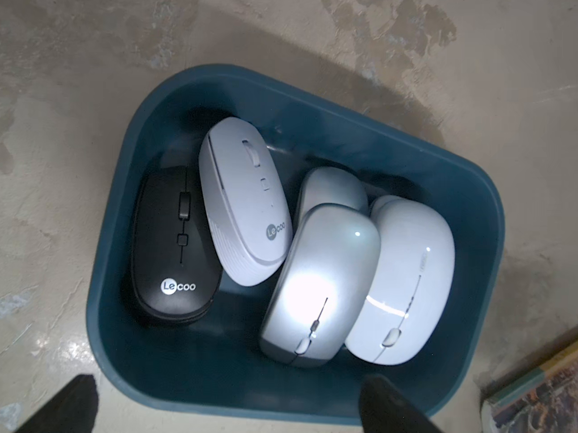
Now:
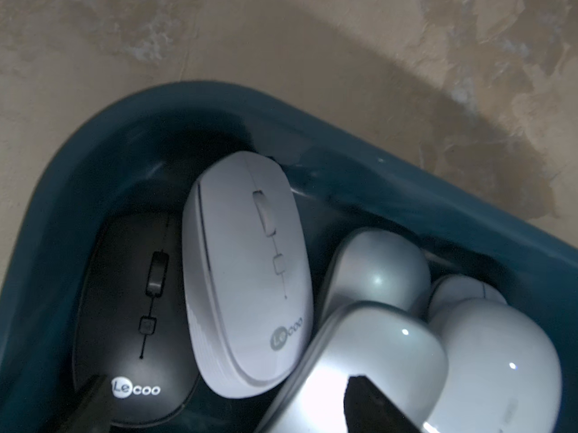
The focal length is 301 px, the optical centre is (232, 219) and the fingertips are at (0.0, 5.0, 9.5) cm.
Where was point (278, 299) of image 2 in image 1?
[266, 206]
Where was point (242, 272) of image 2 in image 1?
[242, 187]
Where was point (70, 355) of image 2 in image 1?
[128, 273]
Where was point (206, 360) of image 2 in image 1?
[225, 253]
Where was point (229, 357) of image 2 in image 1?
[242, 243]
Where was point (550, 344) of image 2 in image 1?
[445, 222]
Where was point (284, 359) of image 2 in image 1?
[277, 248]
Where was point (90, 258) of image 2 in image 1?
[136, 204]
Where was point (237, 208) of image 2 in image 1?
[234, 149]
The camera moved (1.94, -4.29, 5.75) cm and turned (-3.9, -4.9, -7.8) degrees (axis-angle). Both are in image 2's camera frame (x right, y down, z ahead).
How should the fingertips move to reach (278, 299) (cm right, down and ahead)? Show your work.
Match in image 1: (266, 206)
Lens distortion: small
With the camera's turn undone = (266, 206) rotated by (3.9, 4.9, 7.8) degrees = (295, 192)
Parallax in y = 192 - 299 = -107 px
Pixels from centre = 192 - 219 = -27 px
Depth = (focal length · move down - pixels from centre · move ahead) / parallax = (301 · (-4.29) - (-27) · 5.75) / (-107) = (-1291.29 - (-155.25)) / (-107) = -1136.04 / (-107) = 10.6 cm
Right of the camera = (x - centre x) · depth / focal length = (278 - 232) · 10.6 / 301 = 1.6 cm
Down from the camera = (y - centre y) · depth / focal length = (299 - 219) · 10.6 / 301 = 2.8 cm
Offset = (right, down, depth) - fingertips = (1.6, 2.8, 10.6) - (0.0, 5.0, 9.5) = (1.6, -2.2, 1.1) cm
Between the fingers? no
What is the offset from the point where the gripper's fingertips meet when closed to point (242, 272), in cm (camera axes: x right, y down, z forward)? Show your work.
Match in image 1: (242, 187)
Lens distortion: small
With the camera's turn undone = (242, 187) rotated by (3.9, 4.9, 7.8) degrees = (274, 169)
Parallax in y = 169 - 272 = -103 px
Pixels from centre = 169 - 219 = -50 px
Depth = (focal length · move down - pixels from centre · move ahead) / parallax = (301 · (-4.29) - (-50) · 5.75) / (-103) = (-1291.29 - (-287.5)) / (-103) = -1003.79 / (-103) = 9.7 cm
Right of the camera = (x - centre x) · depth / focal length = (242 - 232) · 9.7 / 301 = 0.3 cm
Down from the camera = (y - centre y) · depth / focal length = (272 - 219) · 9.7 / 301 = 1.7 cm
Offset = (right, down, depth) - fingertips = (0.3, 1.7, 9.7) - (0.0, 5.0, 9.5) = (0.3, -3.3, 0.2) cm
Between the fingers? no
